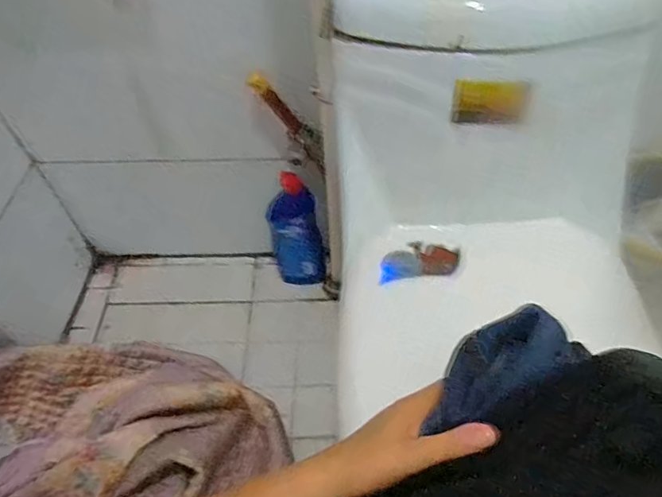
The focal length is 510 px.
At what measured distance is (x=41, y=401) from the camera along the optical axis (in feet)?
2.863

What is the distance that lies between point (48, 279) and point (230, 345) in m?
0.357

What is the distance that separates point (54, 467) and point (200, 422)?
0.214m

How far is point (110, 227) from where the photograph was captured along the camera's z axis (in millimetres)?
1088

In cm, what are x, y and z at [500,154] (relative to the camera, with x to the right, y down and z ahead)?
(20.2, -10.8, 60.3)

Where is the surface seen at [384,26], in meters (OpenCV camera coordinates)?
(0.060, -0.227, 0.568)

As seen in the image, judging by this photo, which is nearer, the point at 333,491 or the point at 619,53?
the point at 333,491

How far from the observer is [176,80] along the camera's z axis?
95.8cm

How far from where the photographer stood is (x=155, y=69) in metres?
0.935

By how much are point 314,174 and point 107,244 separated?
47.2 centimetres

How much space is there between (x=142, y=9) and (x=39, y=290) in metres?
0.537

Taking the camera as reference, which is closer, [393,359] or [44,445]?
[393,359]

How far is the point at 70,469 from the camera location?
2.453 ft

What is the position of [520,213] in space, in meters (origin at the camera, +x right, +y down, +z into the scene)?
(0.237, -0.041, 0.619)

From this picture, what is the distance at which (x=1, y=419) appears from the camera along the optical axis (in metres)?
0.876

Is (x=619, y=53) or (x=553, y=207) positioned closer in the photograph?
(x=619, y=53)

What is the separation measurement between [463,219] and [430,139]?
0.105 m

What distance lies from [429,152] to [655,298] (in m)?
0.591

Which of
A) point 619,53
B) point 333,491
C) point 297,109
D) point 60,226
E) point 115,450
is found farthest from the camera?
point 60,226

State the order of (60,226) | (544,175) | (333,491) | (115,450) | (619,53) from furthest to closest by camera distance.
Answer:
(60,226) → (115,450) → (544,175) → (619,53) → (333,491)

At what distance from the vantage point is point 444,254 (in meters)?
0.558

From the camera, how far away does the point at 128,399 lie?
32.83 inches

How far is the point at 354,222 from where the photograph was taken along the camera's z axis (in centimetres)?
63.0
